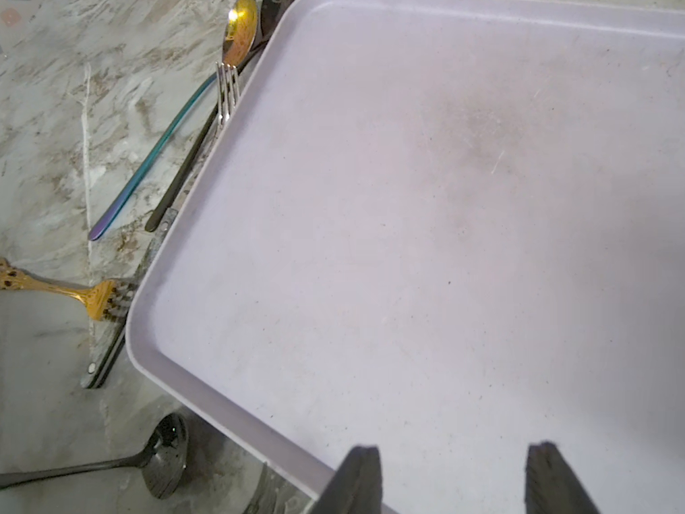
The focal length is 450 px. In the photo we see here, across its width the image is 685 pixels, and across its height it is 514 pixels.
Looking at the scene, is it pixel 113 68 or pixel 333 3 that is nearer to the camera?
pixel 333 3

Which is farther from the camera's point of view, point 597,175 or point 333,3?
point 333,3

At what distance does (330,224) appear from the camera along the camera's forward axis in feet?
0.918

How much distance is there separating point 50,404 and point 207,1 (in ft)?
1.019

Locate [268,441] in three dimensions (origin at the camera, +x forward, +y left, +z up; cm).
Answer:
(25.9, 3.3, -8.6)

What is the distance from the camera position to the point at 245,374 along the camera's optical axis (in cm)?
28.3

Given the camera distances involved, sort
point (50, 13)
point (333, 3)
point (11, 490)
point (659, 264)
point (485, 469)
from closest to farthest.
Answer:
1. point (659, 264)
2. point (485, 469)
3. point (333, 3)
4. point (11, 490)
5. point (50, 13)

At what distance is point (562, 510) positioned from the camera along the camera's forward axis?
2.79 inches

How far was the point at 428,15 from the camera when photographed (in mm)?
284

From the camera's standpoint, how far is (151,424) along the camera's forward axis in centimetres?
31.3

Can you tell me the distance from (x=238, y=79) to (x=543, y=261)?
26.7 centimetres

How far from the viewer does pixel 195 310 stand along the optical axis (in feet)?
1.038

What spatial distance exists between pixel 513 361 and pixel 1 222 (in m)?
0.452

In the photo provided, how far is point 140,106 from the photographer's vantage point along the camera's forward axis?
0.420 metres

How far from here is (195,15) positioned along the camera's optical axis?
42.3 centimetres

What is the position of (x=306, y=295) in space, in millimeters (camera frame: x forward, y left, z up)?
(275, 17, -19)

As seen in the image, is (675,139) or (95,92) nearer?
(675,139)

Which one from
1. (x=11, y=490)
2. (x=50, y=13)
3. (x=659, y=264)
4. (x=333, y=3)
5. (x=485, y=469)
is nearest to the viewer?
(x=659, y=264)

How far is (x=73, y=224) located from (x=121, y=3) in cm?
22.2

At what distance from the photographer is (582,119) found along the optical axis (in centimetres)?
21.0

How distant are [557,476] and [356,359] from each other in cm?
17.2

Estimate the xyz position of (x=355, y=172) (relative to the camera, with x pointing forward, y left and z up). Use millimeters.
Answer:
(280, -10, 49)

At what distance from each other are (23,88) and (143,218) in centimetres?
26.5
